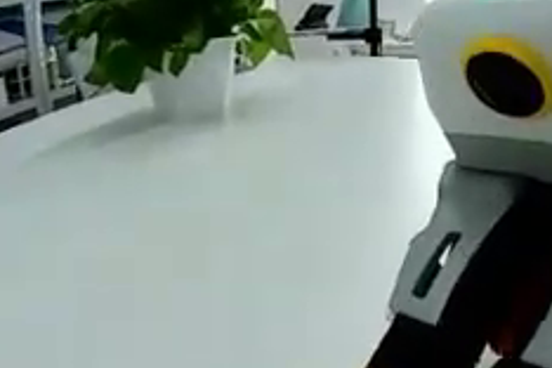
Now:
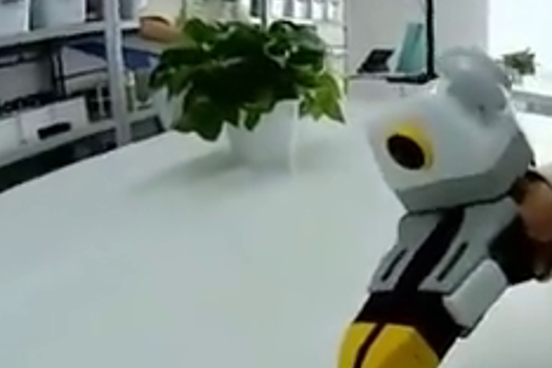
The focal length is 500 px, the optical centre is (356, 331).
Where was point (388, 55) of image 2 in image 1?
[327, 10]
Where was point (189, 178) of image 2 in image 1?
[105, 138]
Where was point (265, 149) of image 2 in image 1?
[196, 98]
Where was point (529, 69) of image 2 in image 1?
hidden
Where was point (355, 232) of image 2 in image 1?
[323, 183]
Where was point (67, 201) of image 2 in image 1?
out of view
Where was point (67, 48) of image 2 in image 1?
out of view
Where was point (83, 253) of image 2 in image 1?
out of view
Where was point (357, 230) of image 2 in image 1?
[326, 180]
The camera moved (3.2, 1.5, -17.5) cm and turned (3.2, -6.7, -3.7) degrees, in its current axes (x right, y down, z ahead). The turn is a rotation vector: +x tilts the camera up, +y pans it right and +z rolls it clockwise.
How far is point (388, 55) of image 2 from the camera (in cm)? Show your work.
Match in image 1: (327, 10)
Lens distortion: too large to triangulate
Depth by eye ~ 206.1 cm
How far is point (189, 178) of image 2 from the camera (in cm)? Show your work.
Match in image 1: (105, 138)
Lens distortion: too large to triangulate
Depth by eye ~ 89.1 cm
